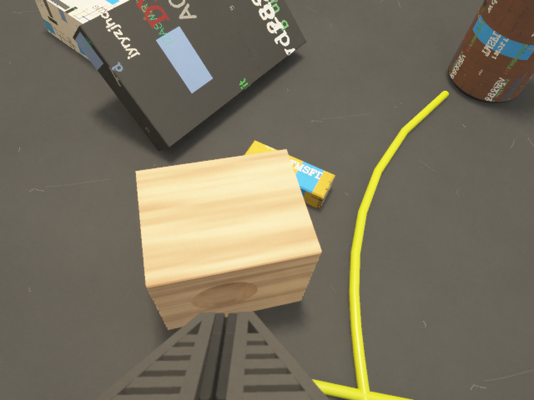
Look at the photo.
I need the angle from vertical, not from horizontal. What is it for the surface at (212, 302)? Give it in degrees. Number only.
66

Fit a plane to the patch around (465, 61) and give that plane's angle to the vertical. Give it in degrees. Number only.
0

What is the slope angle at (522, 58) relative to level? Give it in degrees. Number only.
90

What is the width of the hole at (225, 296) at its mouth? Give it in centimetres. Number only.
2.8

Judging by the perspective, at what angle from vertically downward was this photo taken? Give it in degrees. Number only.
33

